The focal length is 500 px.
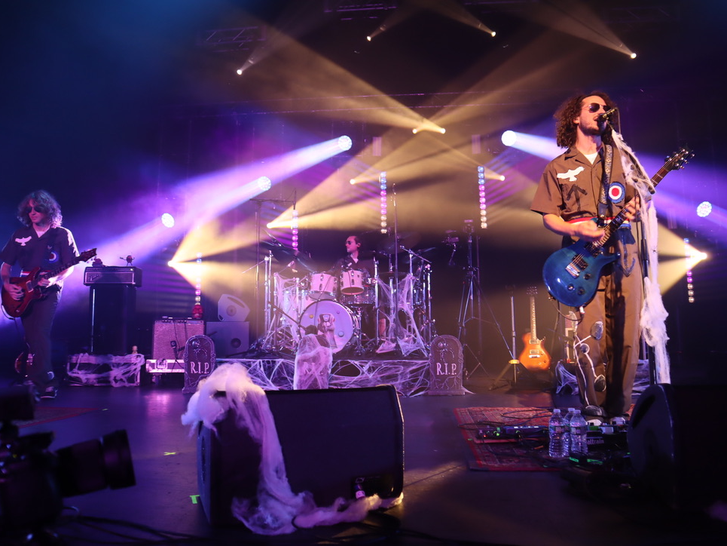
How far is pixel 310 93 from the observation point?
9.73 meters

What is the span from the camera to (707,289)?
9077mm

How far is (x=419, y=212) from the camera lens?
1055 centimetres

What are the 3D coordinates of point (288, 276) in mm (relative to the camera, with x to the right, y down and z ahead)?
(-1258, 56, 8419)

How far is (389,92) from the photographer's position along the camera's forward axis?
31.7ft

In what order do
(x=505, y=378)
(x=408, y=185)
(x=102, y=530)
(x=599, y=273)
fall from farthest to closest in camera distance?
(x=408, y=185)
(x=505, y=378)
(x=599, y=273)
(x=102, y=530)

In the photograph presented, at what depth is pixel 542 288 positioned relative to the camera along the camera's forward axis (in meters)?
9.09

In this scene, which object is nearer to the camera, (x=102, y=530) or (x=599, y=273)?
(x=102, y=530)

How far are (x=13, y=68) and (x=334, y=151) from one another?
5.83 meters

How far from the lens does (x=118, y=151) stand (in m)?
10.1

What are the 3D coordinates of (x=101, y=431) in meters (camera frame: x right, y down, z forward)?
(-1.96, 1.18, 3.73)

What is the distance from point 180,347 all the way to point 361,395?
5561mm

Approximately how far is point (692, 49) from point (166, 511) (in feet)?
32.7

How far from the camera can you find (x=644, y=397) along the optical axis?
2.17 metres

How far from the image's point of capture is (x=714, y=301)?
8.94 metres

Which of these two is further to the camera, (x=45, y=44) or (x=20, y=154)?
(x=20, y=154)

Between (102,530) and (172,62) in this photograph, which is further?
(172,62)

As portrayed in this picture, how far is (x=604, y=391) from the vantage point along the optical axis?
10.9 feet

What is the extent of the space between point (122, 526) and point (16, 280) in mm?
4822

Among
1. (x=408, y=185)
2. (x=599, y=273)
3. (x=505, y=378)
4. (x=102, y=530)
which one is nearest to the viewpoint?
(x=102, y=530)

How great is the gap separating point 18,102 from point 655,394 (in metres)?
10.1

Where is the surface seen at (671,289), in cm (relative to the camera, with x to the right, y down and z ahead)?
(570, 31, 926)

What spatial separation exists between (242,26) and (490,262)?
6.17 metres
